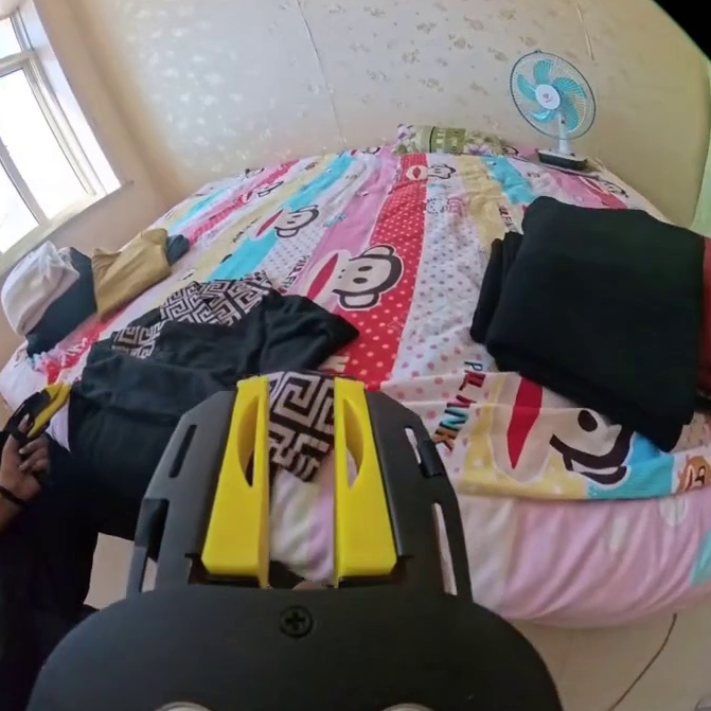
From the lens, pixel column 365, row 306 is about 42.8 centimeters away.
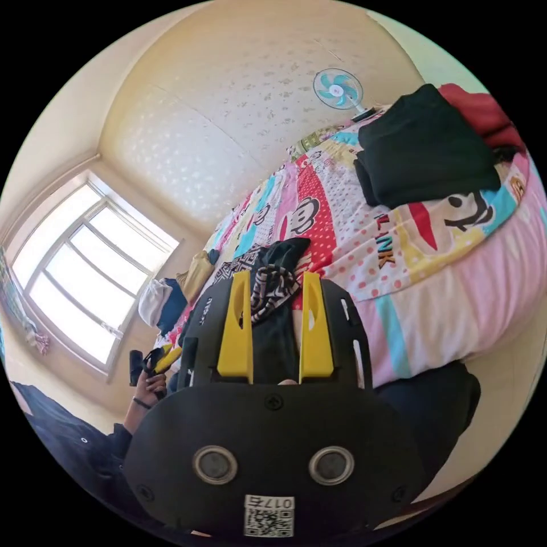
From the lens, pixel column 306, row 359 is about 6.3 centimeters away.
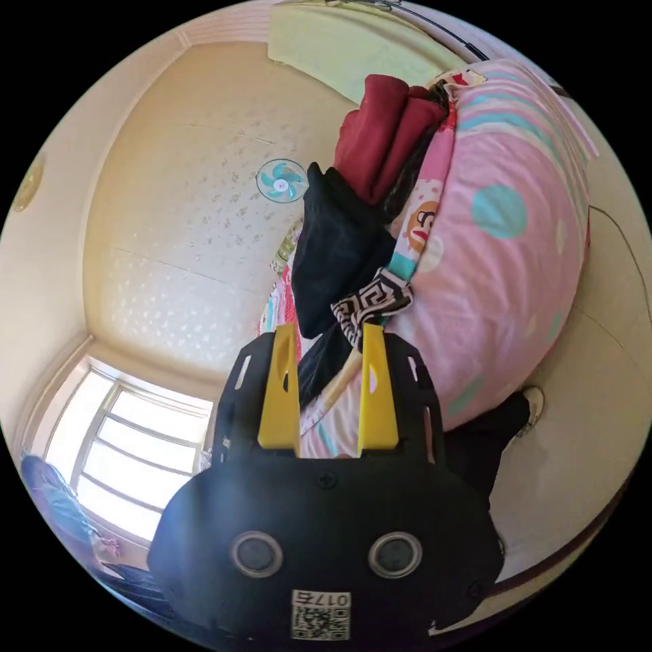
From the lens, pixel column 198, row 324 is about 170.7 centimeters away.
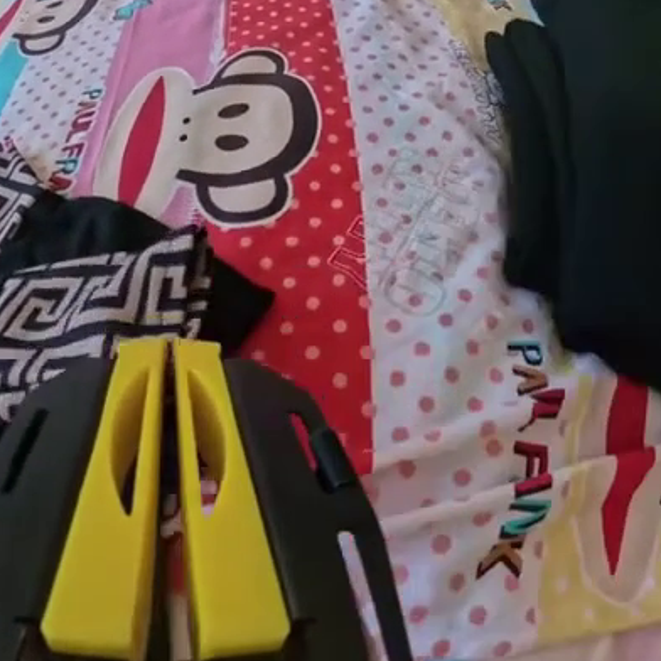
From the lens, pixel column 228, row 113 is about 34.8 centimeters away.
